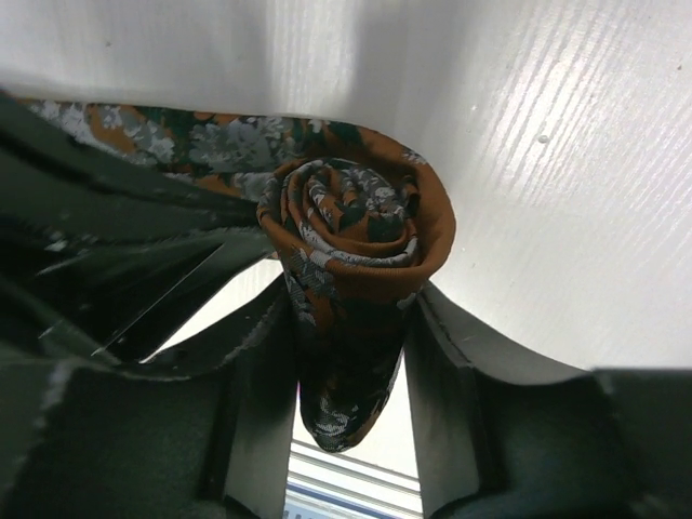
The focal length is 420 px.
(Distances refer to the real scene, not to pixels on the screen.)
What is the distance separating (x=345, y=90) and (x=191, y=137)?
70 millimetres

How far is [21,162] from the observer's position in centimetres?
8.8

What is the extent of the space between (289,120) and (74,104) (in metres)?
0.102

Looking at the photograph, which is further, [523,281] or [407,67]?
[523,281]

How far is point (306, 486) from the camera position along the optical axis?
0.981 ft

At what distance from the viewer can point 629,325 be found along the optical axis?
0.195 meters

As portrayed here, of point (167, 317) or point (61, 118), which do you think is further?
point (61, 118)

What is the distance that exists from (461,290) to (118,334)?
5.69 inches

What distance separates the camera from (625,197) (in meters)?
0.167

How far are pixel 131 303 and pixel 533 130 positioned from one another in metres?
0.157

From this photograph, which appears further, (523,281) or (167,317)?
(523,281)

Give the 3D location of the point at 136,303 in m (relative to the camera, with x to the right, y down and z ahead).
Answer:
(-0.068, 0.009, 0.136)

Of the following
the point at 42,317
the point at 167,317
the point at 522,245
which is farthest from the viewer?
the point at 522,245

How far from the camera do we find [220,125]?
0.588 ft

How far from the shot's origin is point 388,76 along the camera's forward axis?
16.4 centimetres

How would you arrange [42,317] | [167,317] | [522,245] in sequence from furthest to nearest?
[522,245]
[167,317]
[42,317]

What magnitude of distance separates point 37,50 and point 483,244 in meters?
0.219

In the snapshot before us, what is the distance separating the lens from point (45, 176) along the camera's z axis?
0.093 meters

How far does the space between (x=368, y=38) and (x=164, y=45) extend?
86mm

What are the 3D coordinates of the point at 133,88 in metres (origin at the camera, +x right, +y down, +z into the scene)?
(-0.095, -0.083, 0.184)

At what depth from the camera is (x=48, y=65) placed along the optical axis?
0.188 meters

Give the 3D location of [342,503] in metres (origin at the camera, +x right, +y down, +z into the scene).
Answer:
(-0.004, 0.162, 0.301)

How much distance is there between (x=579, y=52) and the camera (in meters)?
0.142
